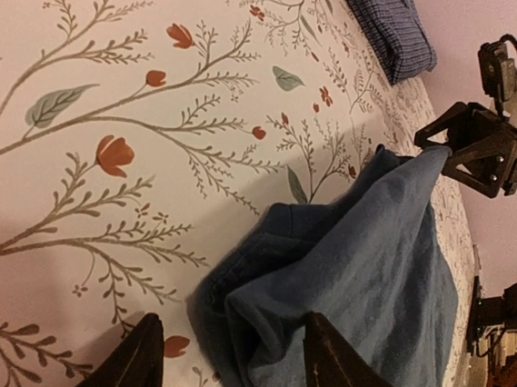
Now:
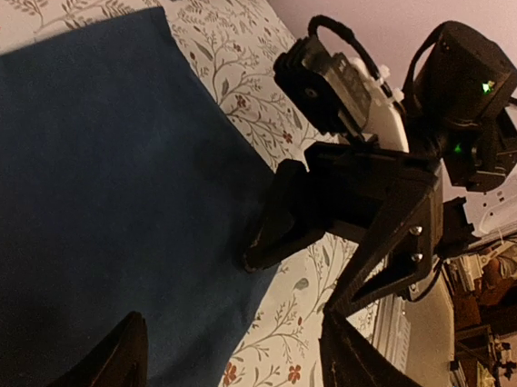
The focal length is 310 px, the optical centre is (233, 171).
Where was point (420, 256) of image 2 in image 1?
moved
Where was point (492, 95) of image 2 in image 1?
moved
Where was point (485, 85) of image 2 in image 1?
out of view
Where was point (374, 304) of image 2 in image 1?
[459, 354]
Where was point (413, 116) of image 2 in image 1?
moved
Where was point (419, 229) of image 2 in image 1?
moved
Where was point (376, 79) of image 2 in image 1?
moved
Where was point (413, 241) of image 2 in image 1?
moved
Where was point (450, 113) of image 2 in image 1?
out of view
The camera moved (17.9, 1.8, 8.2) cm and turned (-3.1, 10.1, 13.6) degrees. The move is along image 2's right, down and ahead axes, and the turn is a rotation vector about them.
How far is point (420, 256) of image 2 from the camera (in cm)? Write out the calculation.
Same point in image 1: it moved, so can't triangulate
Depth ≈ 14.2 cm
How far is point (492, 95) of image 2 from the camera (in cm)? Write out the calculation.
Same point in image 1: it moved, so can't triangulate
Depth ≈ 14.8 cm
